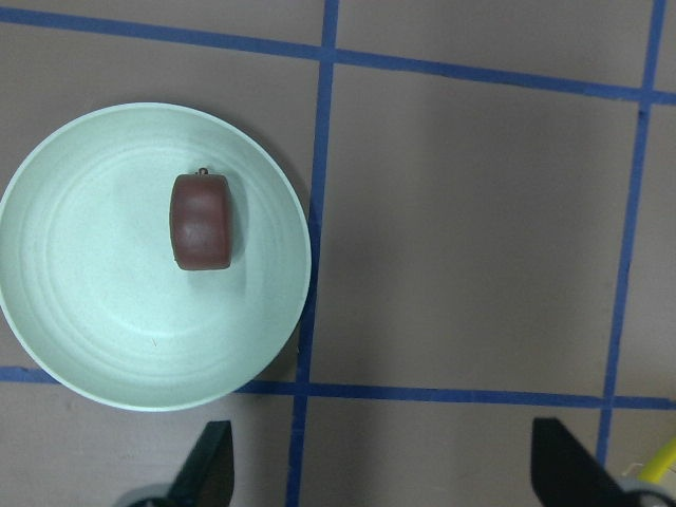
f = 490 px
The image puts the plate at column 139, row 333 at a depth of 34.3 cm.
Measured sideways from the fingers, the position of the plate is 15.4 cm to the left.
